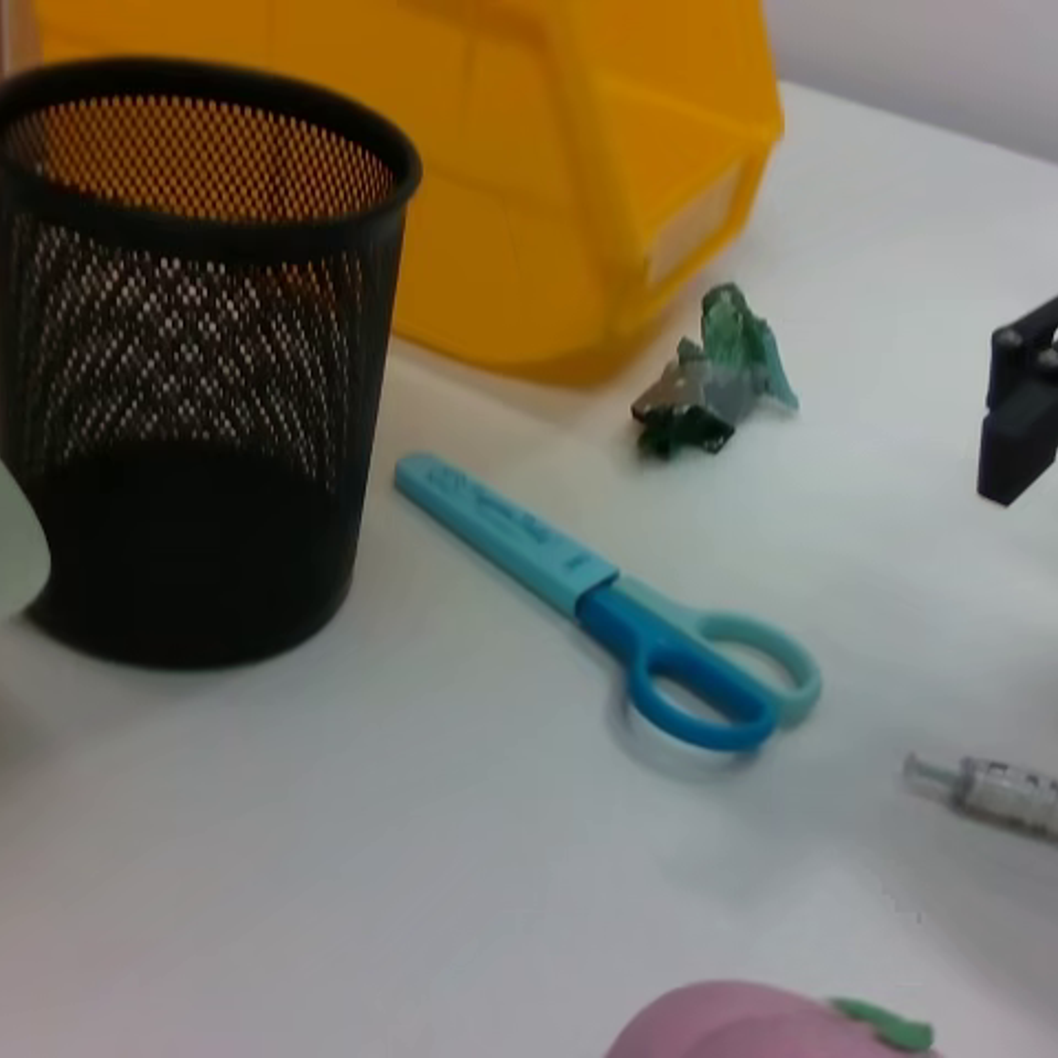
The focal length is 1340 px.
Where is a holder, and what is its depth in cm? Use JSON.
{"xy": [195, 375], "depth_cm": 25.0}
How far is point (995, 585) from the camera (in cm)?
37.1
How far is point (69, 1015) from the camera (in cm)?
22.0
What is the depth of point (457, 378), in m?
0.412
